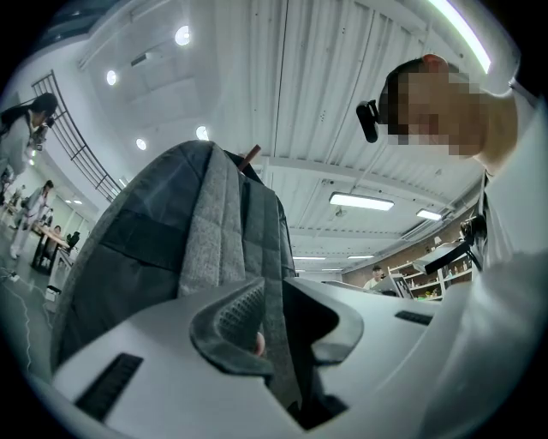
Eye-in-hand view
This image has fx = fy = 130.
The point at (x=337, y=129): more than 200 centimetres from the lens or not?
no
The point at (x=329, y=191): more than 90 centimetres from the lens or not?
yes
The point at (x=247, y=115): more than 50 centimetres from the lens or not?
yes
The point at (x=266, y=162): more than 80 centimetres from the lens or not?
yes
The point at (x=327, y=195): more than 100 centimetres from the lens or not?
yes
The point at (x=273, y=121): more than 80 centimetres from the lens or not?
yes
